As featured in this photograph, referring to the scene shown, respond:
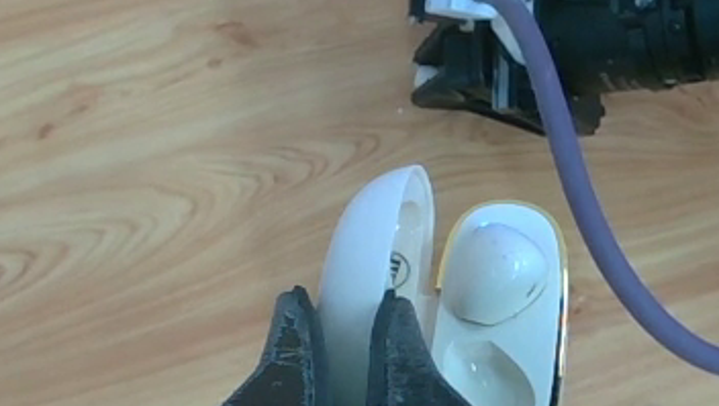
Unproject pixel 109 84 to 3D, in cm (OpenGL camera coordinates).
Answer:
(-13.4, 6.4, -47.5)

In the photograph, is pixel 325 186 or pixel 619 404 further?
pixel 325 186

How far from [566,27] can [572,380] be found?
18.0 cm

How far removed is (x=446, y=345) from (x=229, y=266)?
31.0cm

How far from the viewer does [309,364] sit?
0.109 meters

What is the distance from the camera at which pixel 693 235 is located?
17.88 inches

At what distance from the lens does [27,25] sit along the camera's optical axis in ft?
1.590

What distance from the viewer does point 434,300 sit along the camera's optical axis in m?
0.154

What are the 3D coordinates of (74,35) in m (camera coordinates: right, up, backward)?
(-0.156, 0.091, -0.483)

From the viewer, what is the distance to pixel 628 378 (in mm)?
434

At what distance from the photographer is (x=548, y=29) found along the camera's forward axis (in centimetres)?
35.3

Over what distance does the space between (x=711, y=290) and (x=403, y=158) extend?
0.171 meters

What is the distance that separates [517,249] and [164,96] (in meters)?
0.353

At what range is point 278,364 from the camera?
109 mm

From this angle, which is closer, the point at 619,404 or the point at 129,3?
the point at 619,404

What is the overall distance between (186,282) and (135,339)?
0.037 m

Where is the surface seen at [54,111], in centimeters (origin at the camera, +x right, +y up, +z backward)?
(-16.3, 4.9, -47.1)

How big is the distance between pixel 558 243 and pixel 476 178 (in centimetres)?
30.7

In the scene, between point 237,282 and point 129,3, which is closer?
point 237,282

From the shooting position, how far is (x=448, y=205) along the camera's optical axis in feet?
1.504

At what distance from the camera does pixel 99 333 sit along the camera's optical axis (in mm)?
440
